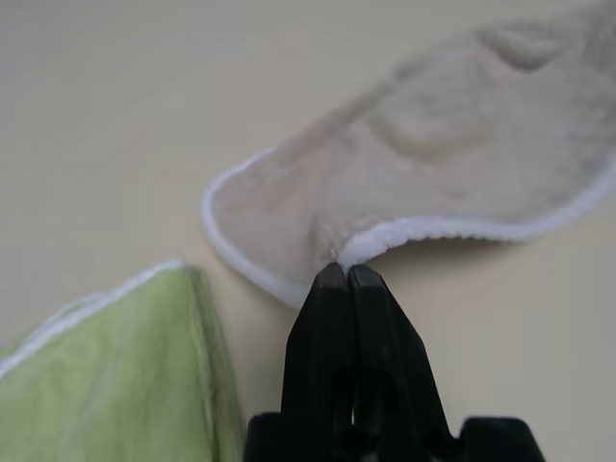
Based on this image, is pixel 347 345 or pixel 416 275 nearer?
pixel 347 345

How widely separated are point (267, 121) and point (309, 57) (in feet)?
0.309

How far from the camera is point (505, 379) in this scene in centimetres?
21.3

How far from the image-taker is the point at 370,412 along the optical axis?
0.255 ft

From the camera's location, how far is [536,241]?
0.241m

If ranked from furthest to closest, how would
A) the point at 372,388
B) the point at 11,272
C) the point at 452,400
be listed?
the point at 11,272
the point at 452,400
the point at 372,388

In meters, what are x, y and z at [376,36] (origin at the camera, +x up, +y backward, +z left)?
(0.203, -0.382, -0.071)

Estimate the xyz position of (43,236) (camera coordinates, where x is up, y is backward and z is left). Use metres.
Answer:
(-0.001, -0.309, 0.216)

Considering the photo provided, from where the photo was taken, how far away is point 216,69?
39.0 cm

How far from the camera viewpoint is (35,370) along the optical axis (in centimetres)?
19.3

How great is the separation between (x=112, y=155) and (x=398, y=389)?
0.353 meters

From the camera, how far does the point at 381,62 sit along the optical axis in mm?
361

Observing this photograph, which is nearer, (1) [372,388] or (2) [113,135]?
(1) [372,388]

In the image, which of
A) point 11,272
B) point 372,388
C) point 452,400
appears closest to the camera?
point 372,388

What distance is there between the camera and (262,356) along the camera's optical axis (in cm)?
23.7

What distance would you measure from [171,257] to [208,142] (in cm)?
11.4

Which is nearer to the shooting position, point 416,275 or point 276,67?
point 416,275

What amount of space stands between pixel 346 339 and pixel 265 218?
0.482ft

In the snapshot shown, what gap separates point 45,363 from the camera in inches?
7.65

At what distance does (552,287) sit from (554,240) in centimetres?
3.1

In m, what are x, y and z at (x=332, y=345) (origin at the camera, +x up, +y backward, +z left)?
(-0.024, -0.081, -0.005)

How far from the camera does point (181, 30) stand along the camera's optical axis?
0.435m

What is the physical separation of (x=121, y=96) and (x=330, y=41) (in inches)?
8.76
